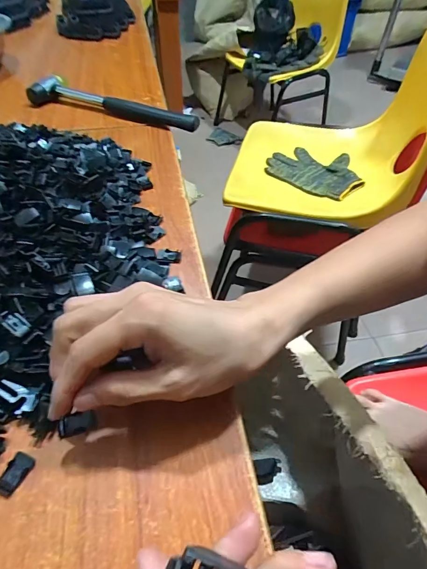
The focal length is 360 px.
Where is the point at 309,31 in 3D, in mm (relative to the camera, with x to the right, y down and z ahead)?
(369, -974, 1395)

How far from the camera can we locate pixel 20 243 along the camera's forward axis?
0.940ft

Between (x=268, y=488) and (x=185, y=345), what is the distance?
1.179 feet

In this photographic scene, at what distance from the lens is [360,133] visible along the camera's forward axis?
81.3 cm

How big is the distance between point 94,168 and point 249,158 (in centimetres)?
49.7

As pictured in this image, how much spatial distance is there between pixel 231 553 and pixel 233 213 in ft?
2.071

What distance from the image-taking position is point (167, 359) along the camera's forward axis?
0.183 metres

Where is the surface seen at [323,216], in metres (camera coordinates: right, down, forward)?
(0.196, -0.121, 0.646)

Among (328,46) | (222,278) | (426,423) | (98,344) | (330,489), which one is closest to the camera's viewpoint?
(98,344)

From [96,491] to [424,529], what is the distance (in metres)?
0.214

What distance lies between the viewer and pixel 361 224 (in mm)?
637

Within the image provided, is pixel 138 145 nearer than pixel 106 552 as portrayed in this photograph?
No

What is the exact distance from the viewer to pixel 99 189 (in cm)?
34.1

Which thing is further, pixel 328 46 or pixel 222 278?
pixel 328 46

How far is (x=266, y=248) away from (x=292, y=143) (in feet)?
0.921

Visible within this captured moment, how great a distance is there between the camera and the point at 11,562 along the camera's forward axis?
176 mm

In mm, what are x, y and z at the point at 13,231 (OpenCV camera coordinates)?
(-160, -42, 289)

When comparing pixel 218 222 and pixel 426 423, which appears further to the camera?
pixel 218 222

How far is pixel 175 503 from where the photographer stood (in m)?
0.192

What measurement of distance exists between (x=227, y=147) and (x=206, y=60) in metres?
0.435

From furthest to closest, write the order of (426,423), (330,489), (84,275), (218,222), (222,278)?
(218,222)
(222,278)
(330,489)
(426,423)
(84,275)

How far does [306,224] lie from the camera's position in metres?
0.653

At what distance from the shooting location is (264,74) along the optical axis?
4.424 ft
